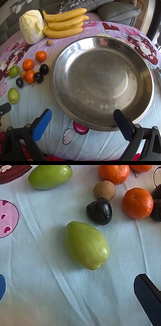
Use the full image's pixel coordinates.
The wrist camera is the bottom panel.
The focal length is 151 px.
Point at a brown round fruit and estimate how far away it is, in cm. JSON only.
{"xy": [104, 190], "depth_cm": 16.3}
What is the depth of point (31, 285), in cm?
15.2
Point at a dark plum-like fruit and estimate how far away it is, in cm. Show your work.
Pixel: (99, 212)
Edge pixels: (94, 201), (105, 224)
Size in pixels = √((105 − 94)² + (224 − 201)²) = 25 px
Actual size ≈ 2.8 cm
Distance = focal length × actual size / size in pixels = 151 × 2.8 / 25 = 16.9 cm
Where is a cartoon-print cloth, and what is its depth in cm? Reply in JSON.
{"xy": [45, 284], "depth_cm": 15.2}
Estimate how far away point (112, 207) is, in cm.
17.4
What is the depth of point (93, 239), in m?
0.138
